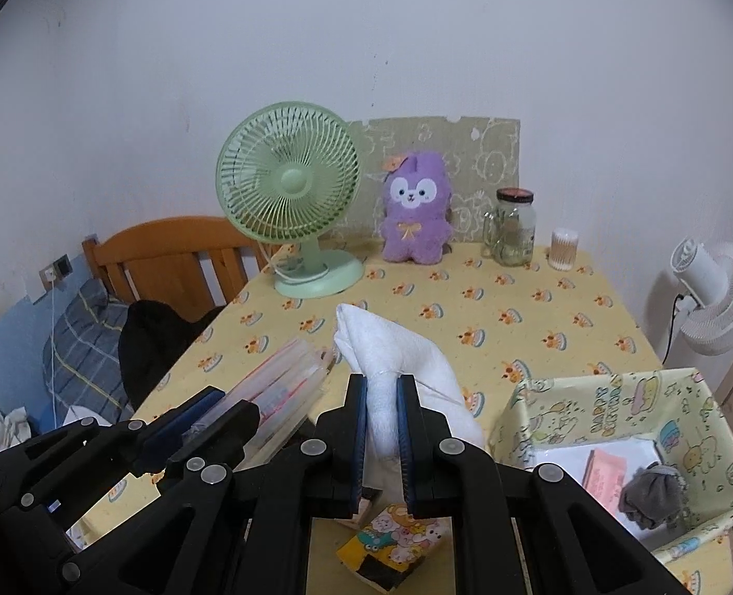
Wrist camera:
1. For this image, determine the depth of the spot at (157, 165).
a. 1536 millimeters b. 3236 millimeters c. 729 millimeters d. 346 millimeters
c. 729 millimeters
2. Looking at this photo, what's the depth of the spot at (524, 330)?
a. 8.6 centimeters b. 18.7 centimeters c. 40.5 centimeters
c. 40.5 centimeters
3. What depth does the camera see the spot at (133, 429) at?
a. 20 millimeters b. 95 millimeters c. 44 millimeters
b. 95 millimeters
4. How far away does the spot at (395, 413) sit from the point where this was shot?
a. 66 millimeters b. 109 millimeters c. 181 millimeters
b. 109 millimeters
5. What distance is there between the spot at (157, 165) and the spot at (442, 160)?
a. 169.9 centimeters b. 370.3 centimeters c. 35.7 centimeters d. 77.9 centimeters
d. 77.9 centimeters
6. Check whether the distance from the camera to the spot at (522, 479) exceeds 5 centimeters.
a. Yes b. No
a. Yes
